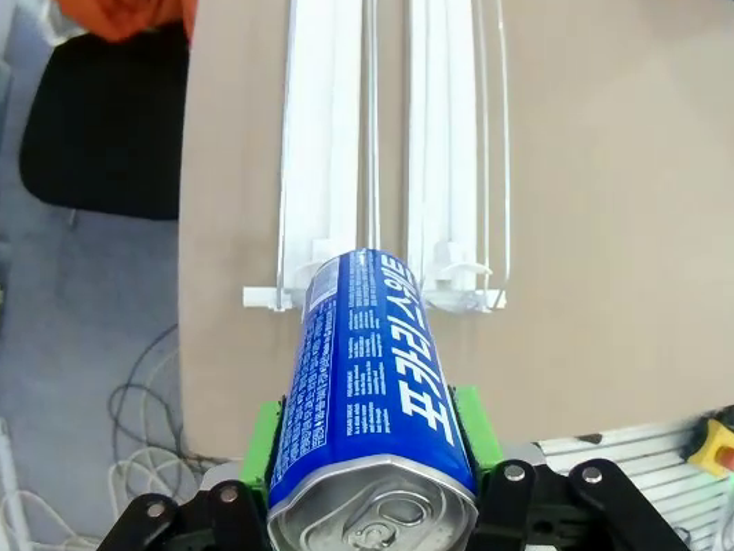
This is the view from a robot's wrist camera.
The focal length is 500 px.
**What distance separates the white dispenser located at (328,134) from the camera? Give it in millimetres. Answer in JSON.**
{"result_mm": 446}

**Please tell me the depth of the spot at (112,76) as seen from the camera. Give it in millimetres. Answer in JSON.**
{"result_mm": 873}

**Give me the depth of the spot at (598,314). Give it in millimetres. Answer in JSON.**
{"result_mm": 497}

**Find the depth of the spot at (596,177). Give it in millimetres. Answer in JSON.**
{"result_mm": 493}

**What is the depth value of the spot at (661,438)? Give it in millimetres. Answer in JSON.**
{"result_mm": 677}

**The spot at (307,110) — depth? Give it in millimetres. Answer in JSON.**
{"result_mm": 443}

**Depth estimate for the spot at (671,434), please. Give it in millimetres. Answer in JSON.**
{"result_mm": 680}

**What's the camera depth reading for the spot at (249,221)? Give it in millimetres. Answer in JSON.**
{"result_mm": 443}

